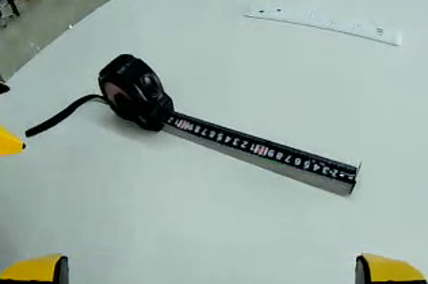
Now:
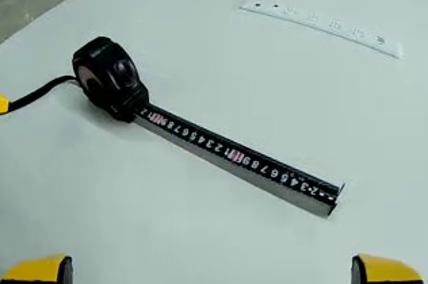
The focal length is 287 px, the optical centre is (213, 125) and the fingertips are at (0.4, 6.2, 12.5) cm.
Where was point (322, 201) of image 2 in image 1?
[343, 181]
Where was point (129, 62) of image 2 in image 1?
[153, 75]
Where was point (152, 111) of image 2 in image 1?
[178, 118]
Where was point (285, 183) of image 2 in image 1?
[308, 169]
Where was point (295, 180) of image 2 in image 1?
[317, 165]
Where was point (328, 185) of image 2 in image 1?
[347, 167]
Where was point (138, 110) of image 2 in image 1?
[165, 118]
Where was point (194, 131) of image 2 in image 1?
[220, 132]
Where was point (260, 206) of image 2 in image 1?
[284, 193]
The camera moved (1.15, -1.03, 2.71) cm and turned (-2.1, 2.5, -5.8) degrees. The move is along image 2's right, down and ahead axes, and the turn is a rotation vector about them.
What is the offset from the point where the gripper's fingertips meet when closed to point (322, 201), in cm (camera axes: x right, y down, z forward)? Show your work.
Same point in image 1: (343, 181)
Lens distortion: large, but it has little effect on this depth
Without the rotation = (343, 181) rotated by (2.1, -2.5, 5.8) degrees = (322, 181)
Shift in y = 181 - 201 = -20 px
Pixels from centre = 181 - 125 = 56 px
Depth = (focal length * move down - pixels from centre * move ahead) / shift = (287 * (-1.03) - 56 * 2.71) / (-20) = (-295.61 - 151.76) / (-20) = -447.37 / (-20) = 22.4 cm
Right of the camera ~ 9.2 cm
Down from the camera ~ 6.4 cm
Offset = (right, down, depth) - fingertips = (9.2, 6.4, 22.4) - (0.4, 6.2, 12.5) = (8.8, 0.2, 9.9) cm
Between the fingers? no
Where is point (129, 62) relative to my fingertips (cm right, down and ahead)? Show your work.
Same point in image 1: (153, 75)
Lens distortion: too large to triangulate
Estimated depth ~ 28.9 cm
Right of the camera ~ -8.9 cm
Down from the camera ~ -6.6 cm
Offset = (right, down, depth) - fingertips = (-8.9, -6.6, 28.9) - (0.4, 6.2, 12.5) = (-9.3, -12.8, 16.4) cm
Between the fingers? no
